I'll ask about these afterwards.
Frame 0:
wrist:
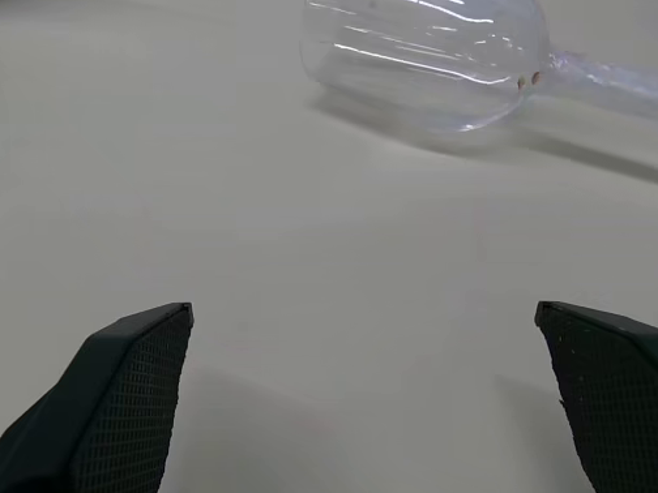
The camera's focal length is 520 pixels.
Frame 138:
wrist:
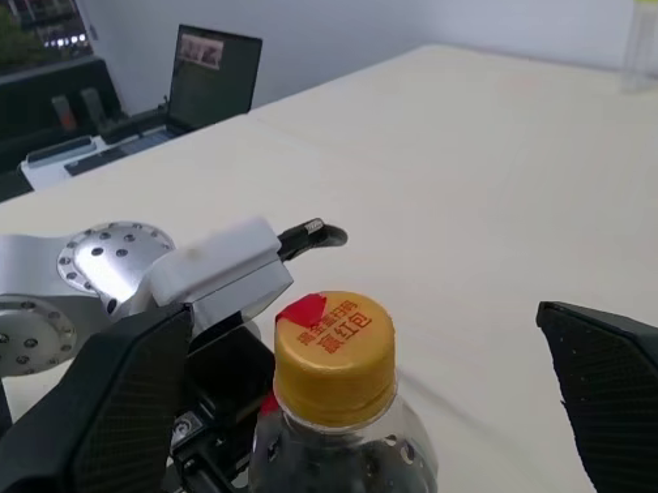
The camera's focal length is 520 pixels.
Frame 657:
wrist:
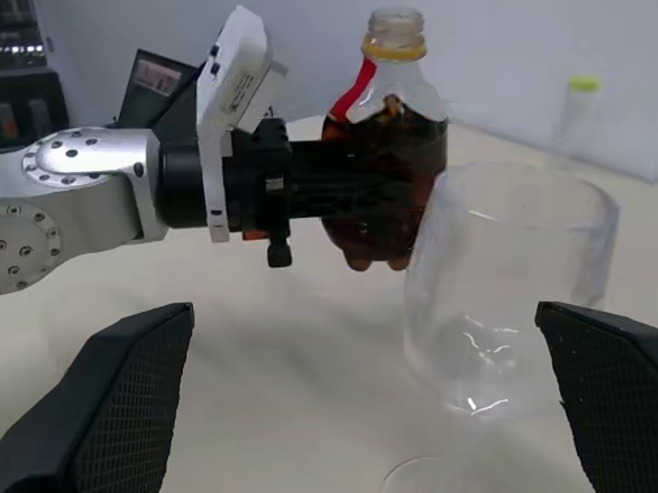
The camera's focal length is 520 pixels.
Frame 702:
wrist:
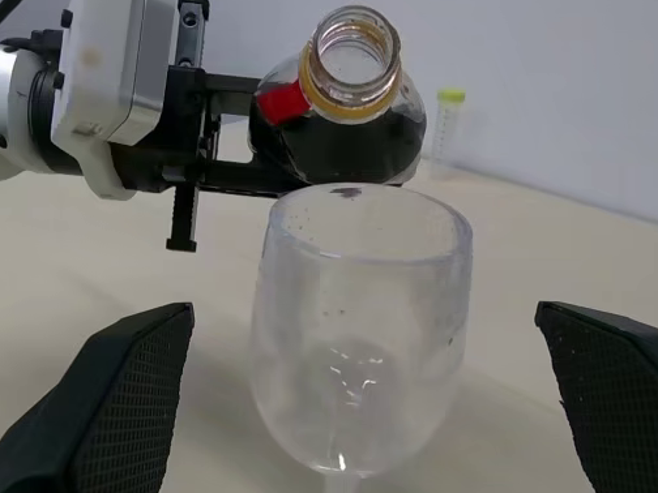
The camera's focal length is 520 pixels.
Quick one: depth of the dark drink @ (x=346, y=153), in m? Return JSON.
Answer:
{"value_m": 0.183}
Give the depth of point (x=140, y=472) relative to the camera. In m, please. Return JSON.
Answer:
{"value_m": 0.072}
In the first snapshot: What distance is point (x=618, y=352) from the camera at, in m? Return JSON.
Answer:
{"value_m": 0.077}
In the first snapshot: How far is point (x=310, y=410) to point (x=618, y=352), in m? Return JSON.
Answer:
{"value_m": 0.069}
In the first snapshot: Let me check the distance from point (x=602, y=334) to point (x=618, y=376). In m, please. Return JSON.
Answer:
{"value_m": 0.007}
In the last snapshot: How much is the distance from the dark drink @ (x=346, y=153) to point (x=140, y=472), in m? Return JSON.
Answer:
{"value_m": 0.133}
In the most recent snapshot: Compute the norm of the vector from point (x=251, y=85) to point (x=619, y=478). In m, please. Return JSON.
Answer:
{"value_m": 0.178}
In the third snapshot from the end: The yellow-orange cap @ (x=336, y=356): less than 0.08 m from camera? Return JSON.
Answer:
{"value": false}
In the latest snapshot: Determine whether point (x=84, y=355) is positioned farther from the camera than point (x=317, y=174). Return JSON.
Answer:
{"value": false}
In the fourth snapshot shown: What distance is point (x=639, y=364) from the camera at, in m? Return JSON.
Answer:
{"value_m": 0.074}
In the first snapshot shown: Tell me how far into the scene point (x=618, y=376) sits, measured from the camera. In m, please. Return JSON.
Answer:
{"value_m": 0.077}
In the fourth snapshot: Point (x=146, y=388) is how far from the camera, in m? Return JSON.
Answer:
{"value_m": 0.076}
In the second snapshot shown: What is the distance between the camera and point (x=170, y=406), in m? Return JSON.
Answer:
{"value_m": 0.085}
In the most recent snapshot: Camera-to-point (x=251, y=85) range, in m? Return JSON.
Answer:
{"value_m": 0.205}
